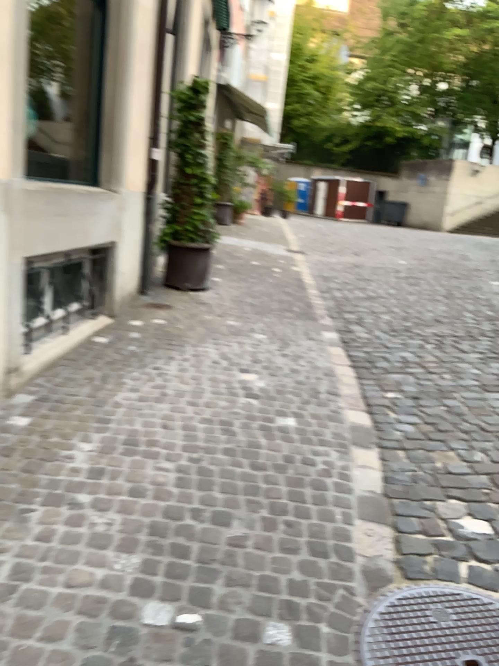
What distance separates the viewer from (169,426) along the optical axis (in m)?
3.01

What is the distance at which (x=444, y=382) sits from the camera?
4031 millimetres

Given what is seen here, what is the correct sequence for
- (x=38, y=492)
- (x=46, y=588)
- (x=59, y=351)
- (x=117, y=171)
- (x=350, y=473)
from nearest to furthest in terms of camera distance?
(x=46, y=588), (x=38, y=492), (x=350, y=473), (x=59, y=351), (x=117, y=171)

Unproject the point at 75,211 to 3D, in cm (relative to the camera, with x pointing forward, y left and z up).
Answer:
(364, 114, 78)

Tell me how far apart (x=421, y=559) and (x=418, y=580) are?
121mm

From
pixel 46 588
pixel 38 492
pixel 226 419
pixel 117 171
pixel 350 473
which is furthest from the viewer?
pixel 117 171

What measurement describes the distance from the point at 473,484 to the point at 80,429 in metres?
1.98

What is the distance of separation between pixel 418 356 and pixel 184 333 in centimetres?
194

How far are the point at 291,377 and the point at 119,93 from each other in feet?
8.26

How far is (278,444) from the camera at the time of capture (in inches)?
117

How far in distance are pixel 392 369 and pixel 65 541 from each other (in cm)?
287

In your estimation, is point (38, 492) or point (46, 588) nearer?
point (46, 588)

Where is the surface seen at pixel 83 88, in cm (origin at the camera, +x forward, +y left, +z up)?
(444, 133, 193)

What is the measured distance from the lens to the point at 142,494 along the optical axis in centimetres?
240

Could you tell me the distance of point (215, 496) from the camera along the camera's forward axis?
96.7 inches

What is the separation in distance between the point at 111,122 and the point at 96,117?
22 cm

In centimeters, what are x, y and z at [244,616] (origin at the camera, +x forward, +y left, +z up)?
(183, 2, -94)

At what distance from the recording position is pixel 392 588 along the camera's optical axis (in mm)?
2055

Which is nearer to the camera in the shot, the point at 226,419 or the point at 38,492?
the point at 38,492

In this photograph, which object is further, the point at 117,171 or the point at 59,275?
the point at 117,171

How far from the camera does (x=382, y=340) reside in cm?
497

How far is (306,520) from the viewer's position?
7.79ft

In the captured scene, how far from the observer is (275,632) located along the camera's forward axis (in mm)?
1787
